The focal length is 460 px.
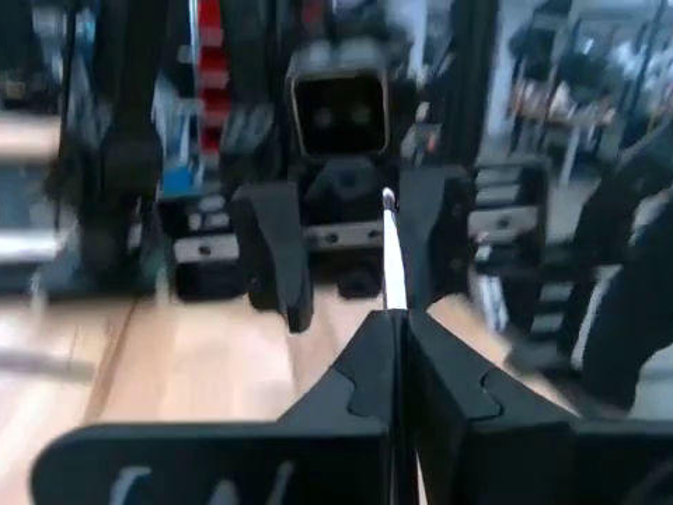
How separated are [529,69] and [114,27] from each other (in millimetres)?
4523

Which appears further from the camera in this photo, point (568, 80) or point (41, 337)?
point (568, 80)

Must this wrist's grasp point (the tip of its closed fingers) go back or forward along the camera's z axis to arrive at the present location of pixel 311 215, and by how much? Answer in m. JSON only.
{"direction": "forward", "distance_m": 0.107}

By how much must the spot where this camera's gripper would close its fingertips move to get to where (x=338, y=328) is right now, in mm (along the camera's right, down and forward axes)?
(-13, 50, 308)

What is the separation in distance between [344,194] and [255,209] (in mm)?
47

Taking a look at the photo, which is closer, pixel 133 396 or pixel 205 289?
pixel 205 289

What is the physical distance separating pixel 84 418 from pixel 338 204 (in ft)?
0.748

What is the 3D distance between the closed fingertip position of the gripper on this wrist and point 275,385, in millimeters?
252

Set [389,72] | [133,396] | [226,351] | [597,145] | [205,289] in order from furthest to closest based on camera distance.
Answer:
1. [597,145]
2. [226,351]
3. [133,396]
4. [205,289]
5. [389,72]

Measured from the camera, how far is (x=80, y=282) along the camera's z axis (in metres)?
0.437

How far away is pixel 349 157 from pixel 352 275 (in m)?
0.056

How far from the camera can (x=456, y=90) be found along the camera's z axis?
45.7 centimetres

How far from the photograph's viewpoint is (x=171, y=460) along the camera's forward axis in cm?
3.5

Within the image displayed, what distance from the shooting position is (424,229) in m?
0.177

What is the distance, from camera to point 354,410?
6.2 cm

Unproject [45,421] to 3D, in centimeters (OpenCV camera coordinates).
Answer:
(-18.6, 10.8, 29.7)

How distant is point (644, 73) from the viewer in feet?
12.228

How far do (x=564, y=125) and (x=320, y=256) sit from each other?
4.590 meters

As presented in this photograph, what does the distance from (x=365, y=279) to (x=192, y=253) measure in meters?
0.083

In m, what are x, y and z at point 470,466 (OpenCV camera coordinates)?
(0.018, 0.028, 0.059)

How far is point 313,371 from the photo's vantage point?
1.170 ft

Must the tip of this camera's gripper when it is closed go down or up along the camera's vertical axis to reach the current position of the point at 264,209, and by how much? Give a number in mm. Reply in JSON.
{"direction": "up", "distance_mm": 37}

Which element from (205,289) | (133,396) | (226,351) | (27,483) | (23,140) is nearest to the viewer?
(205,289)

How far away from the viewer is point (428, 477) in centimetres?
8.1

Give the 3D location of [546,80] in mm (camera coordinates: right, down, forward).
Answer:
(1947, -1595, 4118)

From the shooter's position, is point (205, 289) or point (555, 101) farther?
point (555, 101)

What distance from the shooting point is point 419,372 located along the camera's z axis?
83 millimetres
